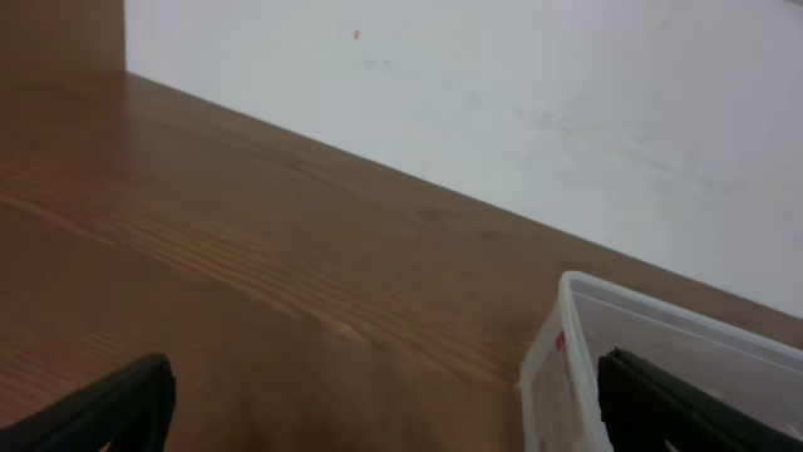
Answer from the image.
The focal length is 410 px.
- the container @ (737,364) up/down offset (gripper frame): Down 17.2 cm.
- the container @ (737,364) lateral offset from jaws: Right 27.1 cm.
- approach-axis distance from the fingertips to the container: 17.5 cm.
